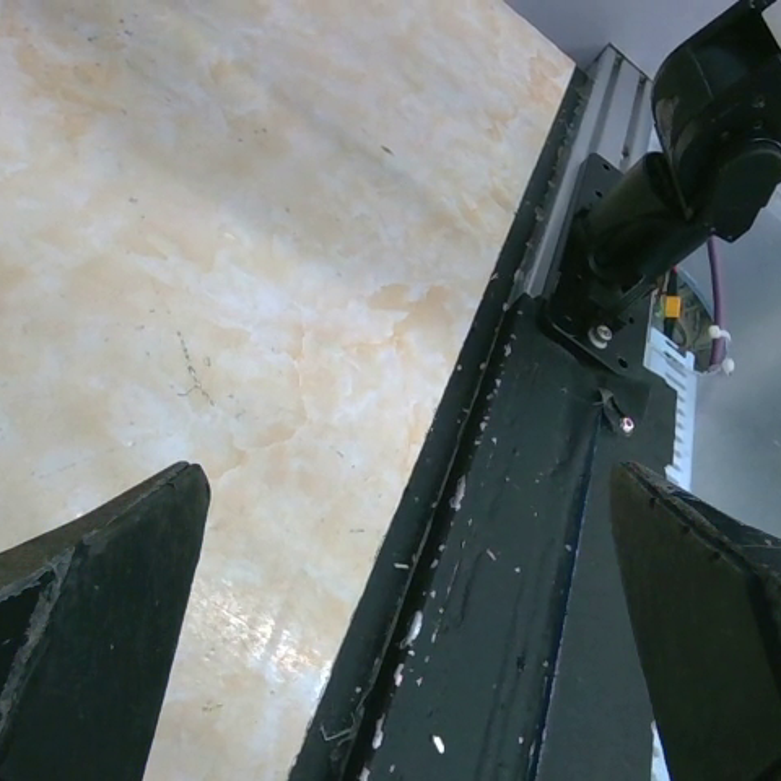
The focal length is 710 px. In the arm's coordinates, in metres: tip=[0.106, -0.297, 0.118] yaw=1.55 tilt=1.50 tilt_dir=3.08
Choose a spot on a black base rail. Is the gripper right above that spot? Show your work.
Black base rail: at (518, 537)
Going straight down, the gripper lands at: (246, 624)
Error right in the image ≈ 0.113 m
Error up in the image ≈ 0.054 m
Image right, in the arm's axes = (cos(yaw), sin(yaw)) = (cos(1.55), sin(1.55)) = (0.021, 1.000)
Image up, in the arm's axes = (-sin(yaw), cos(yaw)) = (-1.000, 0.021)
Move = error right × image right + error up × image up = 0.113 × (0.021, 1.000) + 0.054 × (-1.000, 0.021) = (-0.052, 0.114) m
Target = tip + move = (0.106, -0.297) + (-0.052, 0.114) = (0.054, -0.183) m
Distance to move = √((-0.052)² + 0.114²) = 0.125 m
Lined up (within 0.02 m)? 0.125 ≥ 0.02, so no
